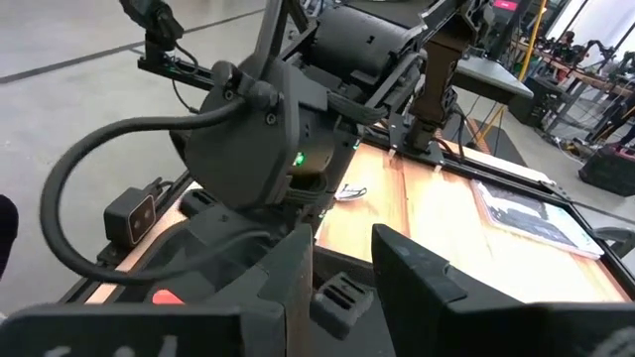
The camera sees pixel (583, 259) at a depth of 23.0 inches.
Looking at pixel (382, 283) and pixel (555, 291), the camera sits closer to pixel (382, 283).
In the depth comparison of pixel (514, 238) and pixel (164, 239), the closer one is pixel (164, 239).
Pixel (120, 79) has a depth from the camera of 97.5 inches.
